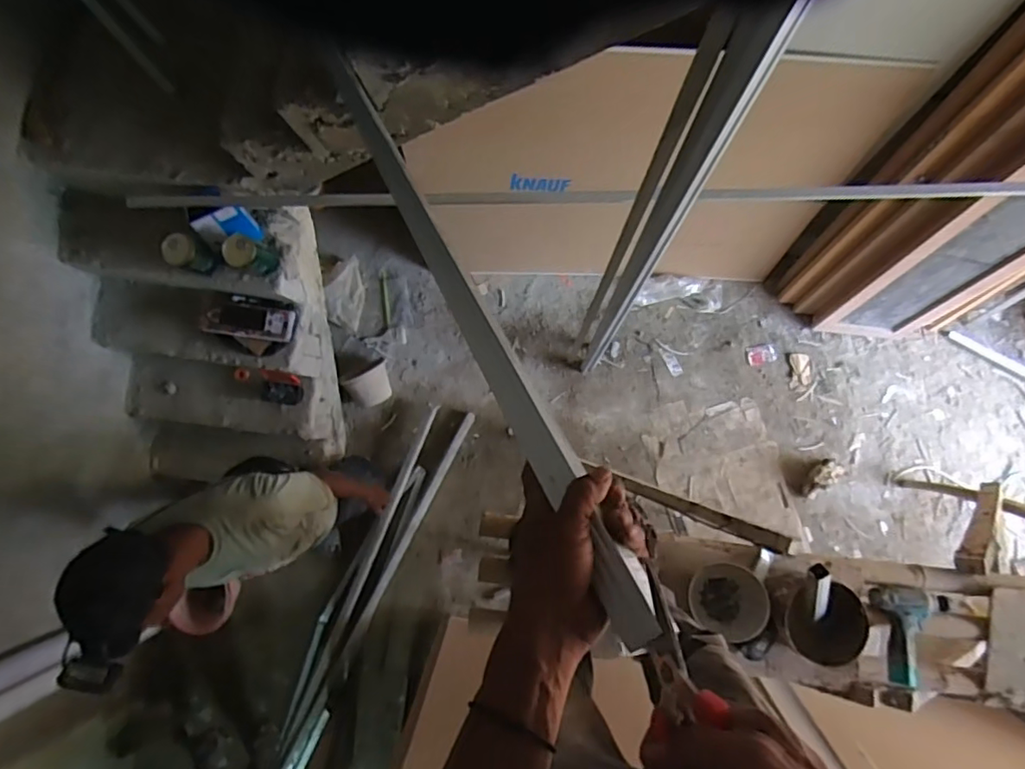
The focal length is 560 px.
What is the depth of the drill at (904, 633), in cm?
125.2
